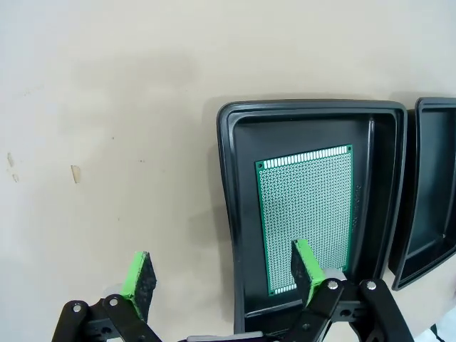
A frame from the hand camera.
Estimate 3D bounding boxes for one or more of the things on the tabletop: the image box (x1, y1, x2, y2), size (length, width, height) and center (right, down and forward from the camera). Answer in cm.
black plastic tray: [217, 100, 407, 333]; [18.0, 13.5, 3.2]; [6.5, 4.1, 17.3] cm

